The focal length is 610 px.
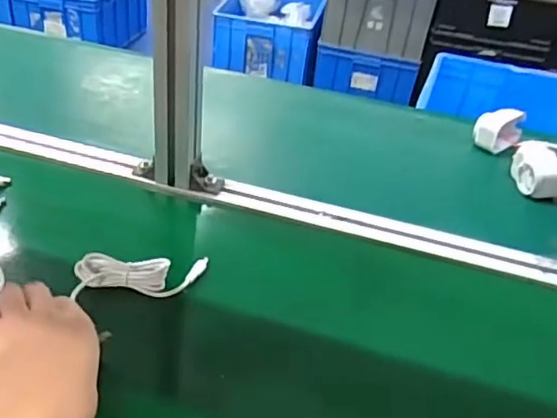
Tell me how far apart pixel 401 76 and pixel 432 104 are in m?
1.167

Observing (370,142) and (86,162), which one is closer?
(86,162)

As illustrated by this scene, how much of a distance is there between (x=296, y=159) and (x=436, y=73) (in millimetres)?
697

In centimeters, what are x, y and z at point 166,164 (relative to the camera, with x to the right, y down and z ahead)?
(-12.3, -4.8, 66.9)

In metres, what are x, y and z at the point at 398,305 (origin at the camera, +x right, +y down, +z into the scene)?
(0.130, 0.105, 0.675)

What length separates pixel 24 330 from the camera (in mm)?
372

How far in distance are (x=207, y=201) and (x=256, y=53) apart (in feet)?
7.046

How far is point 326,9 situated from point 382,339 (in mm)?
2166

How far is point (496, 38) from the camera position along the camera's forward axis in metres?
2.494

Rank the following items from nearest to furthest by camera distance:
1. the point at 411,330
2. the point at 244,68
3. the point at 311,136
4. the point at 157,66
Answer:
the point at 157,66 → the point at 411,330 → the point at 311,136 → the point at 244,68

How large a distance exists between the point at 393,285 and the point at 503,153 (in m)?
0.284

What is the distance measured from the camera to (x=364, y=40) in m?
2.610

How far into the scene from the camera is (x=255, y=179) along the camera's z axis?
0.852m

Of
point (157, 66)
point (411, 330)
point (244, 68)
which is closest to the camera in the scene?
point (157, 66)

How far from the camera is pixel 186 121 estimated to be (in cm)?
63.7

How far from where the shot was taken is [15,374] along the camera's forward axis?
33.5 centimetres

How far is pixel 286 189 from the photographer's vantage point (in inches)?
33.78

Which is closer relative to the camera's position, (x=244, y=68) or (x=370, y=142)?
(x=370, y=142)

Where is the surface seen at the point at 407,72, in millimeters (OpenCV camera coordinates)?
(535, -569, 2605)

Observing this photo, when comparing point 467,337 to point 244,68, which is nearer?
point 467,337

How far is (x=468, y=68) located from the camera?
4.781 ft

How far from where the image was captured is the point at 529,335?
617 millimetres

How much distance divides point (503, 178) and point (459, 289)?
0.232m
